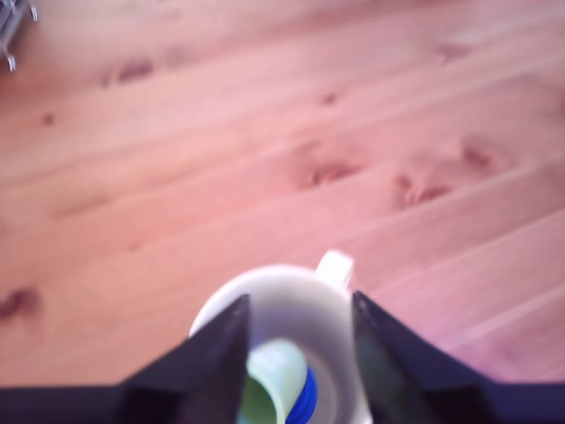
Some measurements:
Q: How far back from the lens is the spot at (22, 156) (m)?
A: 0.345 m
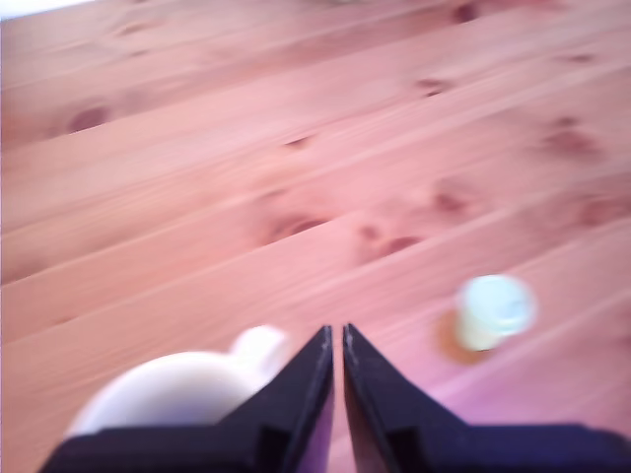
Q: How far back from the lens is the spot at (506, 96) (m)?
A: 0.419 m
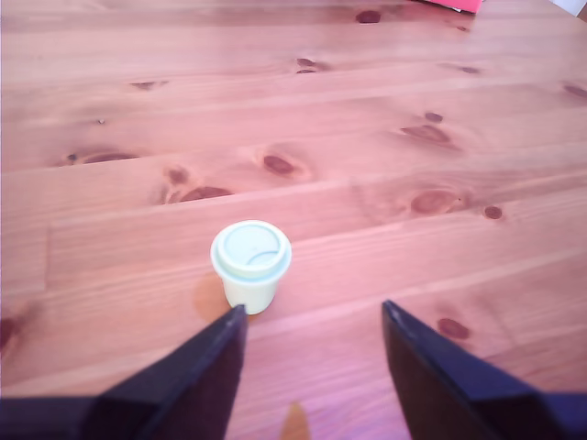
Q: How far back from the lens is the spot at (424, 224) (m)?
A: 0.268 m
